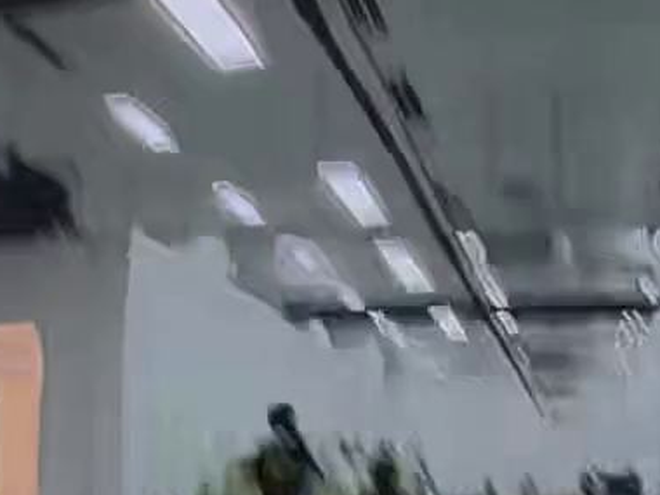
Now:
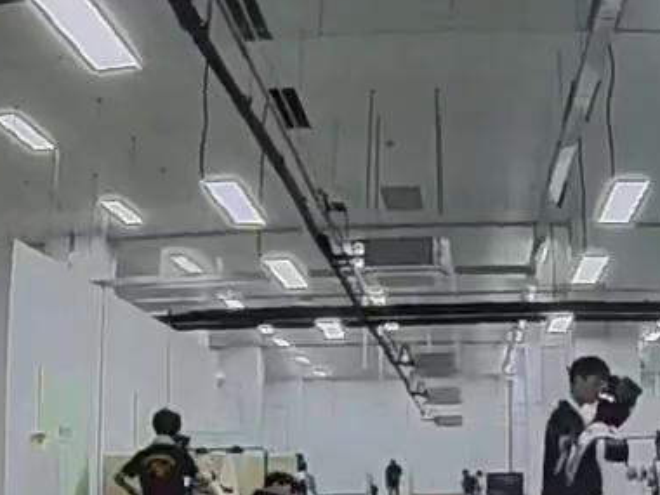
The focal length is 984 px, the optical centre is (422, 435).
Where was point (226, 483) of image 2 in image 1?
[346, 479]
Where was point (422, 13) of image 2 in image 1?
[540, 6]
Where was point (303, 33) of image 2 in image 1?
[419, 26]
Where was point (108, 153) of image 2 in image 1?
[226, 147]
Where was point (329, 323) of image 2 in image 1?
[447, 319]
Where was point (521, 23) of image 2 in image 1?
[640, 16]
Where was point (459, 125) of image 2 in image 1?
[578, 119]
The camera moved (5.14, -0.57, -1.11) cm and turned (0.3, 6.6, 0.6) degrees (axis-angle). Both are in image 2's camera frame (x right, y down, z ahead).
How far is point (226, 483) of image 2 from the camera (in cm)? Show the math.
Match in image 1: (346, 479)
Lens distortion: small
Corrected for the turn = (346, 479) rotated by (-0.3, -6.6, -0.6) degrees = (231, 486)
Shift in x = 231 - 226 = 5 px, too small to triangulate
Estimated depth ~ 697.3 cm
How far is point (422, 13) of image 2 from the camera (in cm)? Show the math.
Match in image 1: (540, 6)
Lens distortion: too large to triangulate
Estimated depth ~ 765.9 cm
